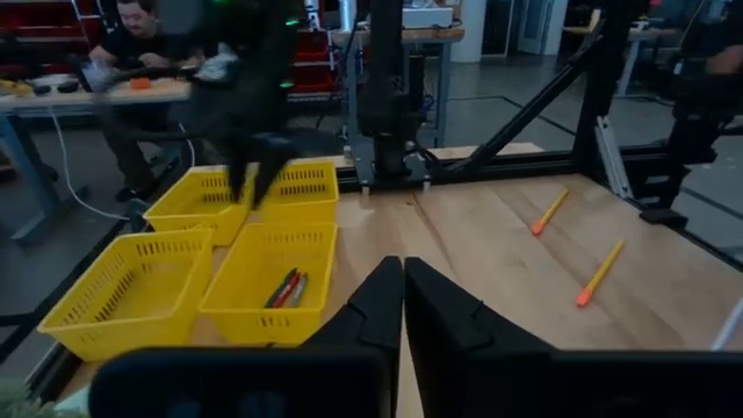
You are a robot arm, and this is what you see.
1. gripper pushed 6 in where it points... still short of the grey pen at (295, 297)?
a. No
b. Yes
b.
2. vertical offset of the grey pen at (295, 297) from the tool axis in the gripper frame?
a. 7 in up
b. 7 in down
b.
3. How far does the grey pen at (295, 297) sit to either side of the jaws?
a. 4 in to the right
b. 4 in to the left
b.
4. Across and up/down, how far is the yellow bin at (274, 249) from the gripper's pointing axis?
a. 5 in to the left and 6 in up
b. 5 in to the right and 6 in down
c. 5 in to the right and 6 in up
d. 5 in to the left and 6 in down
d.
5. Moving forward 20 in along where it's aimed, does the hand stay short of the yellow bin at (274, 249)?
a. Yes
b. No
b.
